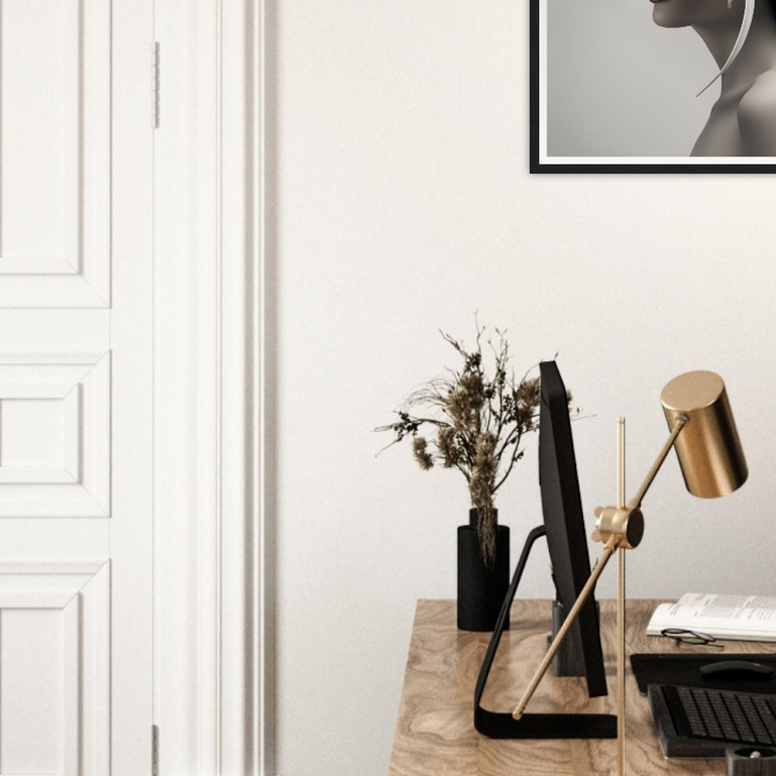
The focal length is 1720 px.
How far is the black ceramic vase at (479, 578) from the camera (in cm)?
314.3
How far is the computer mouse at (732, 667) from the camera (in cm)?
276.4
